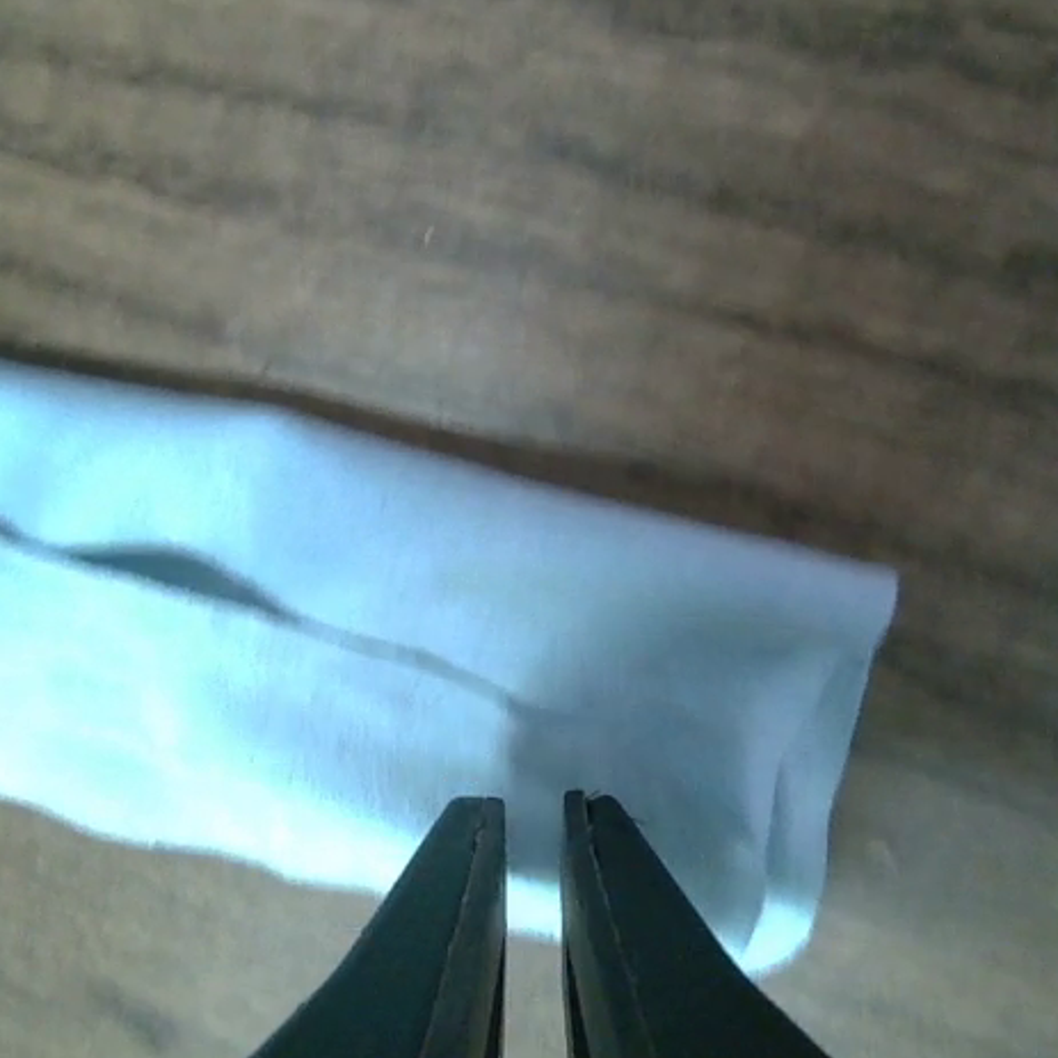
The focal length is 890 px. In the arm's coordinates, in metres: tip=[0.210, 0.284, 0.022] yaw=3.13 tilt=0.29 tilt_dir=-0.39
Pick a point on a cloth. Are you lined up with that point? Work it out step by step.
Cloth: at (163, 618)
Where the gripper would land: (535, 837)
Offset right in the image: about -0.043 m
Offset up in the image: about 0.022 m
Image right, in the arm's axes = (cos(yaw), sin(yaw)) = (cos(3.13), sin(3.13)) = (-1.000, 0.012)
Image up, in the arm's axes = (-sin(yaw), cos(yaw)) = (-0.012, -1.000)
Move = offset right * image right + offset up * image up = -0.043 * (-1.000, 0.012) + 0.022 * (-0.012, -1.000) = (0.043, -0.023) m
New position = tip + move = (0.210, 0.284) + (0.043, -0.023) = (0.253, 0.261) m
Distance to move = sqrt(0.043^2 + (-0.023)^2) = 0.049 m
Lined up (within 0.02 m)? 0.049 >= 0.02, so no
